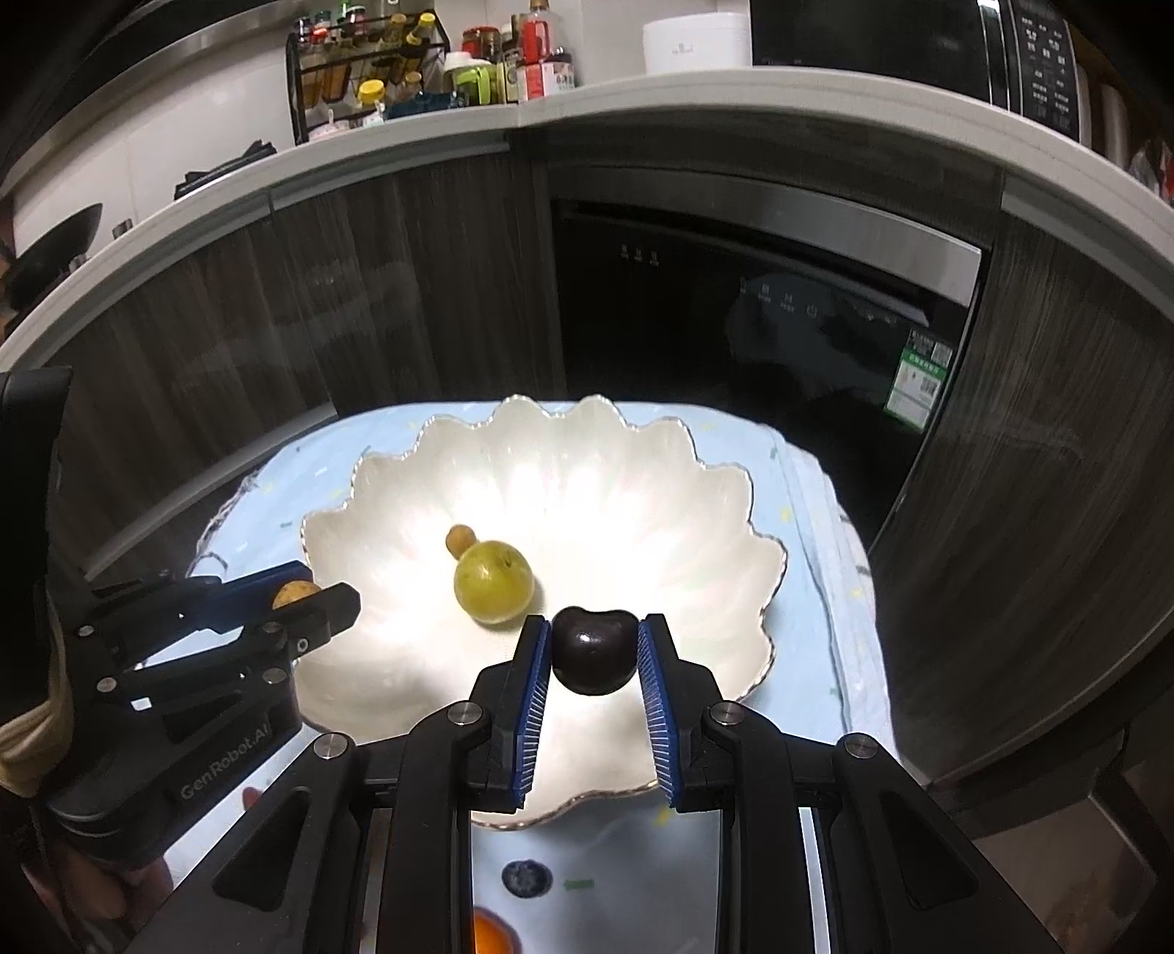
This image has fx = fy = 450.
Tell me the width of the green round fruit seen at 493,581 in the real world.
=> 47 mm.
Estimate the true distance between the blueberry seen at 525,877 and the dark cherry seen at 593,649.
=> 143 mm.
Now determine: the green round fruit seen at 493,581 or the dark cherry seen at 593,649, which is farther from the camera?
=> The green round fruit.
How far does the camera sit from the blueberry seen at 525,877?
=> 157 mm.
